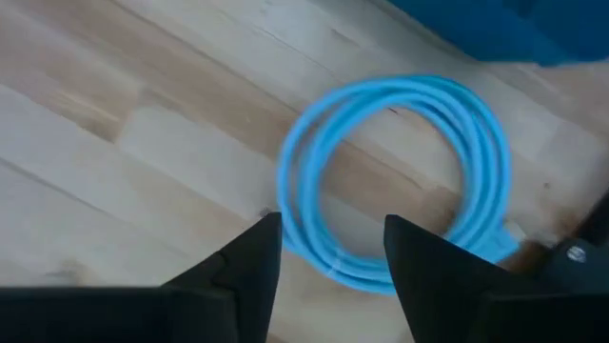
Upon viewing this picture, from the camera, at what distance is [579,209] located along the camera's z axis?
0.691ft

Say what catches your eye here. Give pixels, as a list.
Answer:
- light-blue coiled USB cable (400, 181)

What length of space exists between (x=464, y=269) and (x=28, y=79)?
0.253m

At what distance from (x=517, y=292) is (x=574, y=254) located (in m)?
0.183

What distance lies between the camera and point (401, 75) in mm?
192

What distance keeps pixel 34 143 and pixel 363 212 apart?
219mm

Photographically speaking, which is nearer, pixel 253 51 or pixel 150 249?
pixel 253 51

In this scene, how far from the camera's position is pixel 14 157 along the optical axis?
199 millimetres

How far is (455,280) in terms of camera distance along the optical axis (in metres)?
0.065

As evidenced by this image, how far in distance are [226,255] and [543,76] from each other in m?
0.222

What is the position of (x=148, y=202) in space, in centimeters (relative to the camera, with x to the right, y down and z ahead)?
(-10.5, 1.9, 20.6)

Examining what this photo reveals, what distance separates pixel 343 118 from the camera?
0.602ft

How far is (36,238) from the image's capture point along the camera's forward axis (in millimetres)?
210

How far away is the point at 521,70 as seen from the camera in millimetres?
193

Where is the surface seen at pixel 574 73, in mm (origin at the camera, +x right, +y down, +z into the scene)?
(169, -63, 194)

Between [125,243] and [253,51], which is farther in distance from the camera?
[125,243]

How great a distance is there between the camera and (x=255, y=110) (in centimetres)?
19.5

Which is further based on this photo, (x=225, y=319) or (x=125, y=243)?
(x=125, y=243)
